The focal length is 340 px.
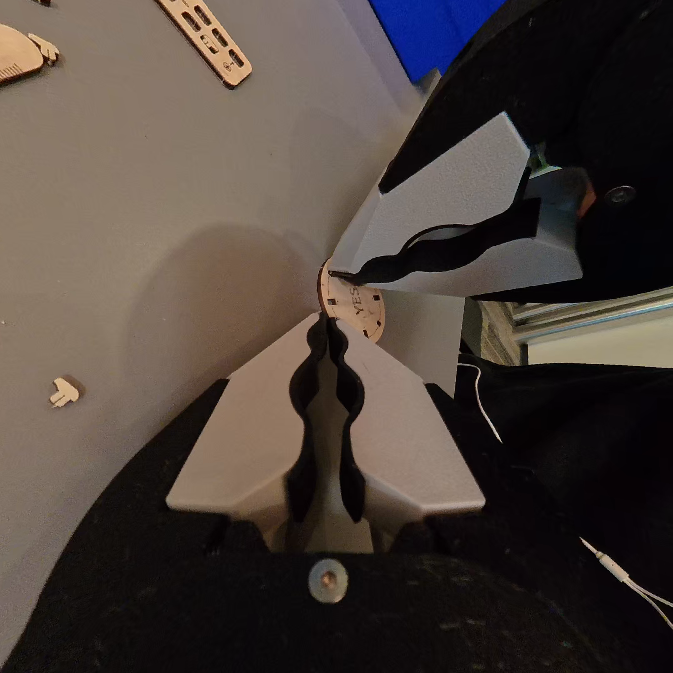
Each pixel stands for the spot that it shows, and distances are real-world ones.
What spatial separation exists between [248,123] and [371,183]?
0.324 ft

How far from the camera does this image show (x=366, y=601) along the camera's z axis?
4.6 centimetres

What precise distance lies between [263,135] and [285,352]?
120mm

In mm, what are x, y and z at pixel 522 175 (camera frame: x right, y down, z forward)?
(50, -42, 92)

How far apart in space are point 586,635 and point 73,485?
0.109m

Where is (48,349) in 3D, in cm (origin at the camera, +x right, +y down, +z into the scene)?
(-7.5, 0.4, 8.7)

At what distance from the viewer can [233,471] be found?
2.72 inches

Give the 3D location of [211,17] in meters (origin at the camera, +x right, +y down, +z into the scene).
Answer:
(-0.056, -0.141, 0.157)

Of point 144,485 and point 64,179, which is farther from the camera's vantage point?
point 64,179

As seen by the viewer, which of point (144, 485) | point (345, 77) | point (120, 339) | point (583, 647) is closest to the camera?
point (583, 647)

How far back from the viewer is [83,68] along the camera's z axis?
11.3 centimetres

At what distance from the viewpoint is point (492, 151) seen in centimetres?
8.7

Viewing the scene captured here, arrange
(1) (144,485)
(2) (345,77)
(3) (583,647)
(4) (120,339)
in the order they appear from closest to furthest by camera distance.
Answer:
(3) (583,647) → (1) (144,485) → (4) (120,339) → (2) (345,77)

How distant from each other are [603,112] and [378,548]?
16.3 centimetres

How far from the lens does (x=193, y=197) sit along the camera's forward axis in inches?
5.15

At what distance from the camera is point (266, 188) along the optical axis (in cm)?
16.1

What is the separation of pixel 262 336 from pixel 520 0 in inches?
4.57

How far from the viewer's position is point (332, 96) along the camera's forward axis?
224mm

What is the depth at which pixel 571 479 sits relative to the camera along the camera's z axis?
0.704ft

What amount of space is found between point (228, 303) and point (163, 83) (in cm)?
8.8

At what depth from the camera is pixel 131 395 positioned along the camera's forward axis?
98 mm
